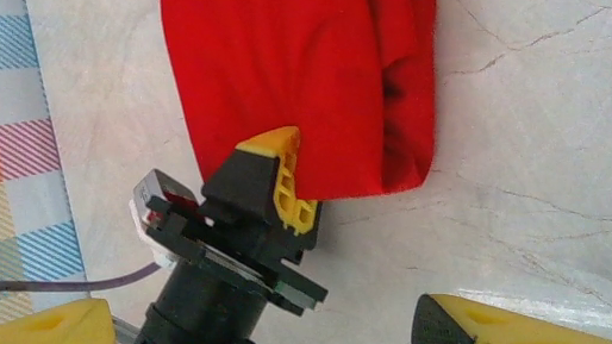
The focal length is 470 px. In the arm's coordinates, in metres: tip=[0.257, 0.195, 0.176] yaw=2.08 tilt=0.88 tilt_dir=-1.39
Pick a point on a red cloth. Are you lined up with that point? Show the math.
Red cloth: at (336, 1)
Where the gripper would land if lowered vertically: (552, 171)
Error right in the picture ~ -0.090 m
Error up in the picture ~ 0.074 m
Picture right, in the arm's axes = (cos(yaw), sin(yaw)) = (cos(2.08), sin(2.08)) = (-0.487, 0.873)
Picture up, in the arm's axes = (-sin(yaw), cos(yaw)) = (-0.873, -0.487)
Move = error right * picture right + error up * picture up = -0.090 * (-0.487, 0.873) + 0.074 * (-0.873, -0.487) = (-0.021, -0.115) m
Target = tip + move = (0.257, 0.195) + (-0.021, -0.115) = (0.236, 0.080) m
Length of the move = sqrt((-0.021)**2 + (-0.115)**2) = 0.117 m
Lined up (within 0.02 m)? 0.117 >= 0.02, so no
